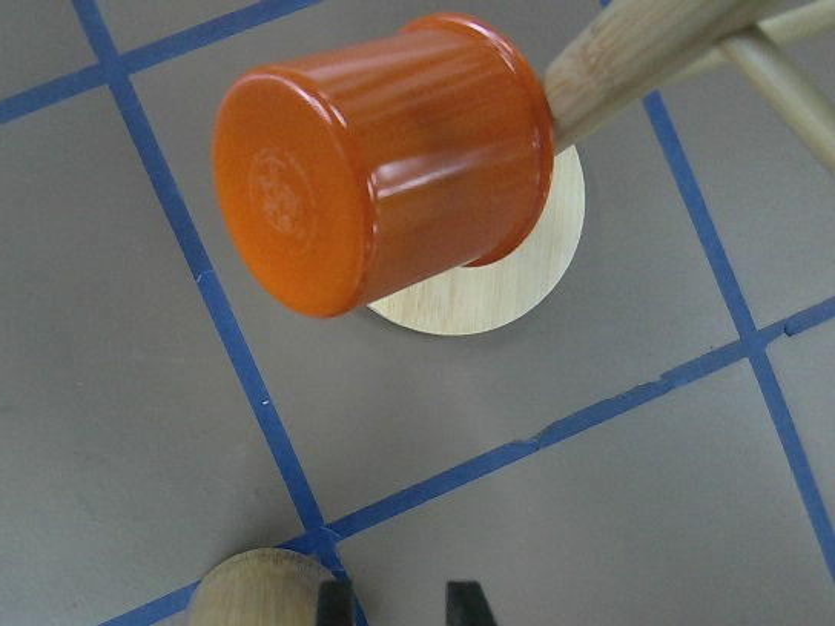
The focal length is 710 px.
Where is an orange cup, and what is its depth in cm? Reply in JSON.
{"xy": [382, 164], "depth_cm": 16.8}
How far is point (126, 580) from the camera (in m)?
0.333
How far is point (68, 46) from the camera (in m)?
0.324
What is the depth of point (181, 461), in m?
0.334
